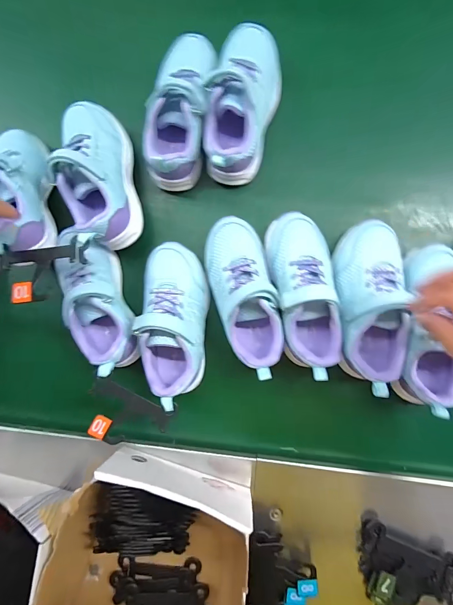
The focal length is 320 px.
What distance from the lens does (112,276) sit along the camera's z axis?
0.418 meters

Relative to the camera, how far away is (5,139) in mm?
409

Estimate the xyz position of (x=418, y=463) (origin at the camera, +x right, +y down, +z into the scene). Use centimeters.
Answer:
(23.9, 20.0, 39.7)

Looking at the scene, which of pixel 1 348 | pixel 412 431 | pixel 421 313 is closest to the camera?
pixel 421 313

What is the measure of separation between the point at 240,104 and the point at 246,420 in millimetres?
429

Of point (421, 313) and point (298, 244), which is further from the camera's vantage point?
point (298, 244)

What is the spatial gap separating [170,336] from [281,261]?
0.156 meters

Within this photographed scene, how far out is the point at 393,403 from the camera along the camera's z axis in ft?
1.344

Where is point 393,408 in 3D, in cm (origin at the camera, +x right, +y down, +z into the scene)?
(21.4, 13.5, 41.0)

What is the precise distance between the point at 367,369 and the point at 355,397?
0.097m

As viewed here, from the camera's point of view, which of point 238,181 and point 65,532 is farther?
point 238,181

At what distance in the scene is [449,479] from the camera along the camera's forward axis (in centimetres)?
37.5

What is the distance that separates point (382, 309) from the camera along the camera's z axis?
0.339 meters

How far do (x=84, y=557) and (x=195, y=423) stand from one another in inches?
8.02

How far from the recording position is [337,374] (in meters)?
0.451

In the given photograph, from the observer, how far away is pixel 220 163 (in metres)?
0.364

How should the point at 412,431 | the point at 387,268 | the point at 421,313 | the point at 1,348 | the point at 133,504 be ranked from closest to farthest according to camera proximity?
the point at 421,313, the point at 133,504, the point at 387,268, the point at 412,431, the point at 1,348

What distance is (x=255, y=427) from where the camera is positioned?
1.616 ft

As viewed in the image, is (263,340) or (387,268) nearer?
(387,268)

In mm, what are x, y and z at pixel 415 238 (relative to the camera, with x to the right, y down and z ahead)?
(241, -82, 409)

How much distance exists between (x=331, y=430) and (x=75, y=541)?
0.348 meters

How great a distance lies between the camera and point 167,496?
32.5 cm

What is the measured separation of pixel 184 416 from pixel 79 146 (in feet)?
1.283
